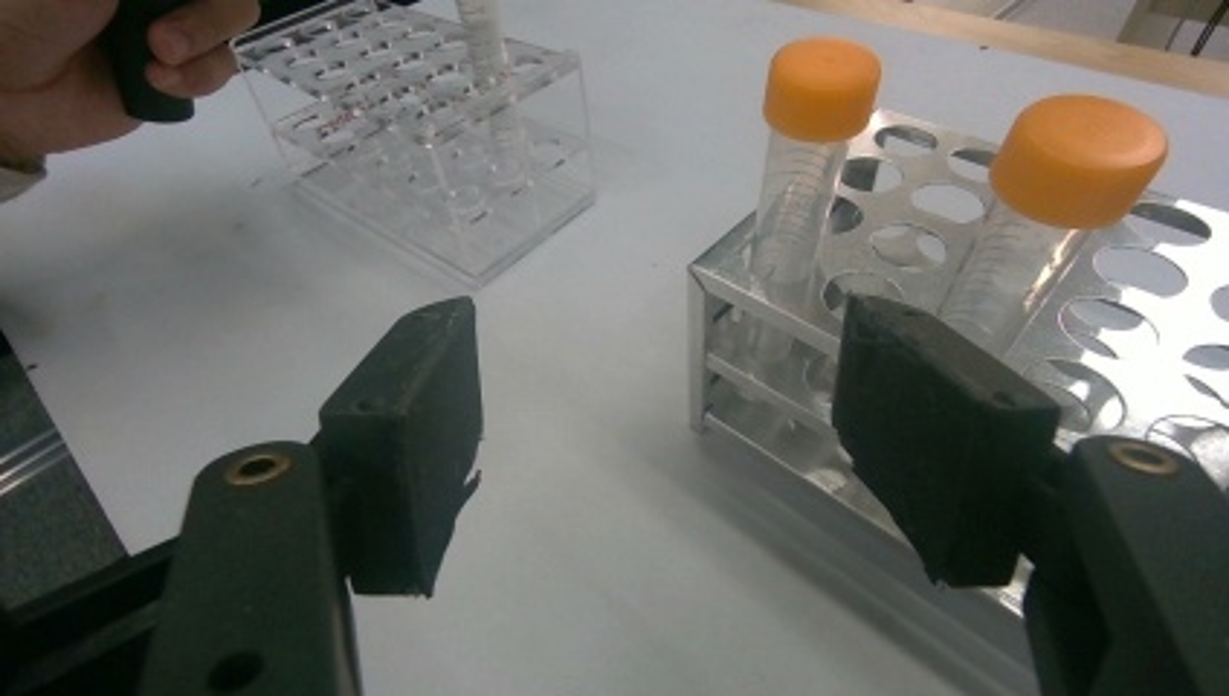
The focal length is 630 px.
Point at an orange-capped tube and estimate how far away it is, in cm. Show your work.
Pixel: (1076, 163)
Edge pixels: (989, 175), (1079, 243)
Size in the image = √((1079 − 989)² + (243 − 175)²) = 113 px
True size ≈ 1.8 cm
Depth = focal length × true size ÷ size in the image = 630 × 1.8 ÷ 113 = 10.0 cm
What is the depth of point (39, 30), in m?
0.203
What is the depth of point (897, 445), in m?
0.089
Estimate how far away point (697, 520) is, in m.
0.194
